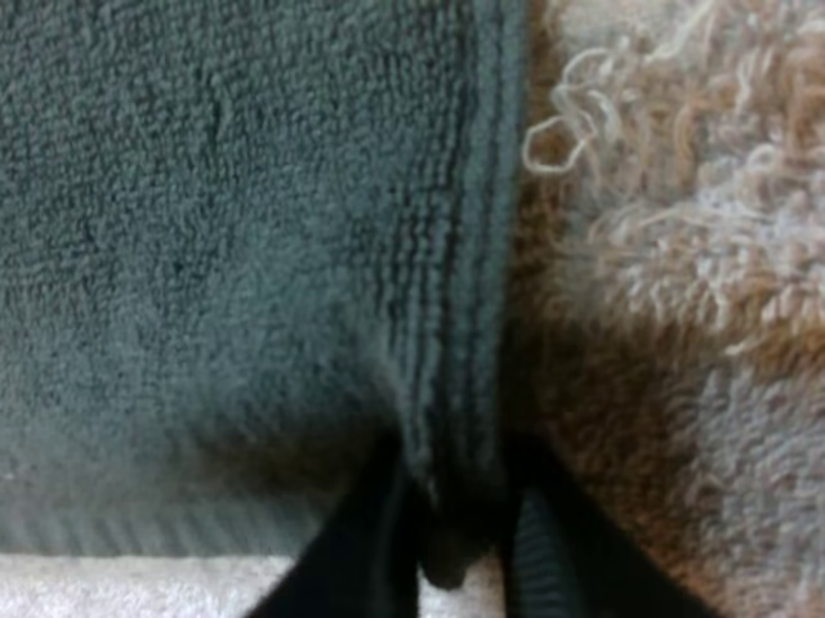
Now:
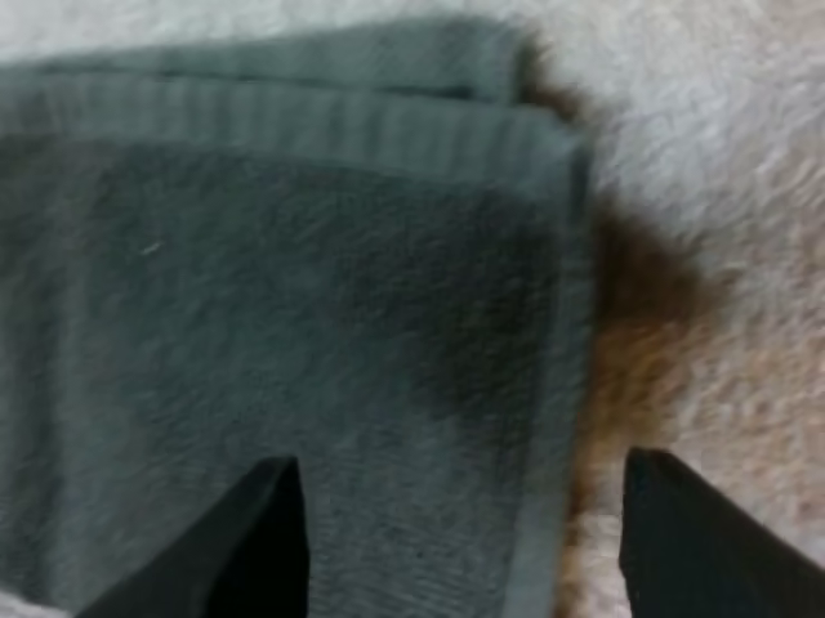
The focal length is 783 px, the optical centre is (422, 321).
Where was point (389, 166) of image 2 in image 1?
out of view
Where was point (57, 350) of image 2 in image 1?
out of view
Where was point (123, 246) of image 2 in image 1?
out of view
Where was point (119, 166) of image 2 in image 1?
out of view
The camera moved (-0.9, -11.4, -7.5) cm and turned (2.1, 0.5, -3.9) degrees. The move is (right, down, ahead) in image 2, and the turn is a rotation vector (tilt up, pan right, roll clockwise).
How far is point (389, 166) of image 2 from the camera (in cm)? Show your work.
Same point in image 1: out of view, so can't triangulate
Depth ~ 13.9 cm
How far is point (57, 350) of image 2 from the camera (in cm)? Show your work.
Same point in image 1: out of view, so can't triangulate
Depth ~ 18.7 cm
